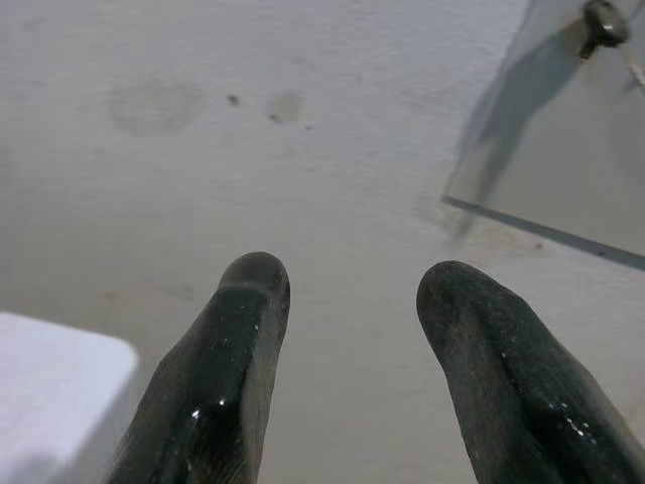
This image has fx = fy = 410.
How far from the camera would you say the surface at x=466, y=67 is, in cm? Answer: Approximately 29.8 cm.
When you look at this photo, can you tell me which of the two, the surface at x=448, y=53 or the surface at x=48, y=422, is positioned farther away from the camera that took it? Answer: Farther: the surface at x=448, y=53
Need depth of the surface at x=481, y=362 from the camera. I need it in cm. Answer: About 7.1 cm.
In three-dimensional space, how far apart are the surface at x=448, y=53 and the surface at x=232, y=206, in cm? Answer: Somewhere around 20.4 cm.
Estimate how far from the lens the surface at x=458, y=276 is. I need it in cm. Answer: It's 9.2 cm away.
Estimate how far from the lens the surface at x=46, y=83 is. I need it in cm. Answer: The depth is 31.2 cm.
